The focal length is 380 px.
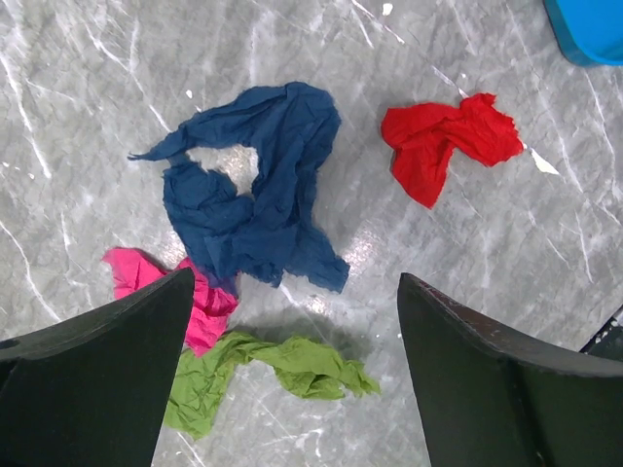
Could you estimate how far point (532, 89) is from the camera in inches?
9.30

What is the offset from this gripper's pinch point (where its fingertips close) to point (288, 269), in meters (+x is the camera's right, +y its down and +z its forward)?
(-0.008, 0.004, 0.098)

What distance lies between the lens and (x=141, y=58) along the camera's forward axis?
0.224m

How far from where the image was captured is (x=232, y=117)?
22.1cm

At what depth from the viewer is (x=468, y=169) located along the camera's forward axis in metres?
0.245

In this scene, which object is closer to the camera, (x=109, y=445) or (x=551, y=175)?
(x=109, y=445)

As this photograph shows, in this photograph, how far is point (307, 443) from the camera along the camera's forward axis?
28.2cm

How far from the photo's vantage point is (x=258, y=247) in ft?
0.700

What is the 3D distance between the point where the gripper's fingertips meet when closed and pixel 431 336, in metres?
0.059

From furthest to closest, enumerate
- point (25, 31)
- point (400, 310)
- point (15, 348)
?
1. point (25, 31)
2. point (400, 310)
3. point (15, 348)

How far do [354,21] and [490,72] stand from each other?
8.9 centimetres

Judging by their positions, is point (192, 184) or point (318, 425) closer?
point (192, 184)

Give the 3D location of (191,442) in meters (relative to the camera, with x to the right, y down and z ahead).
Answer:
(-0.087, 0.152, 0.278)

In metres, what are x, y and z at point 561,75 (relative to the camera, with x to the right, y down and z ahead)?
(0.157, -0.100, 0.235)

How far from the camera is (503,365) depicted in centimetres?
6.8

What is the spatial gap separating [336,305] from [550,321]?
6.10 inches

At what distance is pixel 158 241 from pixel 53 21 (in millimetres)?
140

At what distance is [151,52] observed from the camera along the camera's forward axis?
0.223 m

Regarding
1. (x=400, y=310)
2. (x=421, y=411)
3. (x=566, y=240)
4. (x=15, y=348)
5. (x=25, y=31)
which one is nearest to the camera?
(x=15, y=348)

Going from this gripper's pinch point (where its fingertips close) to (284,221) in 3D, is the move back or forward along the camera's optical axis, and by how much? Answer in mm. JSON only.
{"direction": "forward", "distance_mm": 71}

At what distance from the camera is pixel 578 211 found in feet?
0.833

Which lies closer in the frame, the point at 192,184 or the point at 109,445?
the point at 109,445

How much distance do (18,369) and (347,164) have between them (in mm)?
203

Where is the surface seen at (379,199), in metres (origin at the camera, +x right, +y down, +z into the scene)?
(0.045, -0.023, 0.247)

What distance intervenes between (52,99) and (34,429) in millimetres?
224

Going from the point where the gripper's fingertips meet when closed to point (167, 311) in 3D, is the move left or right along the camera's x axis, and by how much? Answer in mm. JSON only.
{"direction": "left", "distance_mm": 42}

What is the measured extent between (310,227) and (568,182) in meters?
0.173
